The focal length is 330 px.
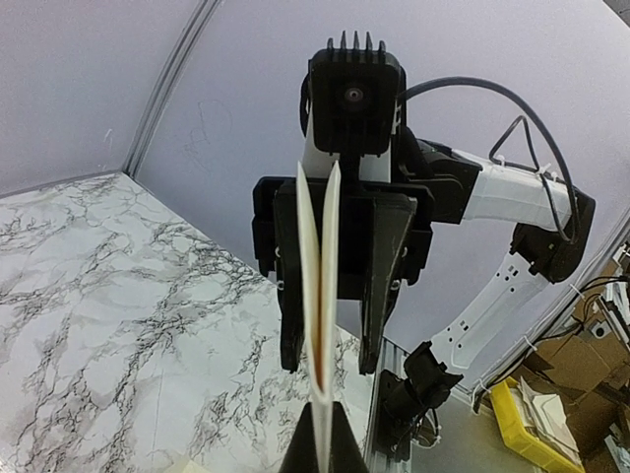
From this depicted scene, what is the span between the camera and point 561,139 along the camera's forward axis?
520 mm

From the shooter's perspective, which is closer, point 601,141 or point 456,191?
point 456,191

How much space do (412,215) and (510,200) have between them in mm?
193

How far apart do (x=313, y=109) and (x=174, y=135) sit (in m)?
0.676

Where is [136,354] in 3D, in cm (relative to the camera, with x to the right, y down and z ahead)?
(-22.8, 13.7, 35.2)

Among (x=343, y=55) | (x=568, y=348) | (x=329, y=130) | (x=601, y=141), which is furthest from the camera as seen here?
(x=568, y=348)

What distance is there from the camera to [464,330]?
0.435 metres

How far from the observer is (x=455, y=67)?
534mm

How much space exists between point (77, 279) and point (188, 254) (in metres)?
0.226

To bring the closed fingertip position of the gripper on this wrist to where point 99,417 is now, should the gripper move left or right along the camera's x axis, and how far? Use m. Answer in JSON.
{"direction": "left", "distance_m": 0.230}

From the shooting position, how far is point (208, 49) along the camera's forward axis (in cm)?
62.1

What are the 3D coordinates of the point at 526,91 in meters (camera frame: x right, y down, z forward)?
(0.395, -0.293, 0.512)

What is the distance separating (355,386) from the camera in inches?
20.93

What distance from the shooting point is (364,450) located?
0.417m

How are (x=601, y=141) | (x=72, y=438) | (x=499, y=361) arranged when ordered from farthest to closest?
1. (x=499, y=361)
2. (x=601, y=141)
3. (x=72, y=438)

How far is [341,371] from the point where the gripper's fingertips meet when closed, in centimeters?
48.5

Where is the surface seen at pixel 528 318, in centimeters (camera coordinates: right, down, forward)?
(46.6, 17.0, 63.6)

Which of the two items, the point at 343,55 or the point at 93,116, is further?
the point at 93,116

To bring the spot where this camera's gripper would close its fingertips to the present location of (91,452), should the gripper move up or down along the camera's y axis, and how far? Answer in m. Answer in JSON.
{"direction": "down", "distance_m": 0.148}

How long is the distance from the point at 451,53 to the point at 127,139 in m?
0.722

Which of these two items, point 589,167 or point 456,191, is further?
point 589,167

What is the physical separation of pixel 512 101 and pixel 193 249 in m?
0.677

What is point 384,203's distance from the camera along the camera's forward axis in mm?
167

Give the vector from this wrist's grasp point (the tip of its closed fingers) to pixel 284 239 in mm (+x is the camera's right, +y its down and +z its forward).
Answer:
(-18, -55, 62)

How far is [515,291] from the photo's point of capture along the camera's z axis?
39.4 cm

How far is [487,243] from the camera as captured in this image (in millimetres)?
627

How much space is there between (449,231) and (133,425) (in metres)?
0.622
